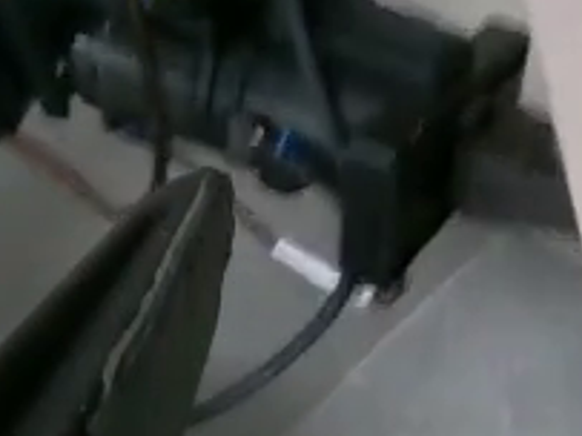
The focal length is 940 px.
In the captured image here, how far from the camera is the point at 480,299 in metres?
1.064

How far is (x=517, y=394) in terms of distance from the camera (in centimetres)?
97.1

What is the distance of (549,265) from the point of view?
106.0 centimetres

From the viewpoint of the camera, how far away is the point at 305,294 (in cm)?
102.6

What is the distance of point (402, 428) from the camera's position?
1005 millimetres

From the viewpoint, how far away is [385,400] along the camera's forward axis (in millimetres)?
1036

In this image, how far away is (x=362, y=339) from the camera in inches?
42.49

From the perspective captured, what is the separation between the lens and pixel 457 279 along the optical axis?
1095 mm
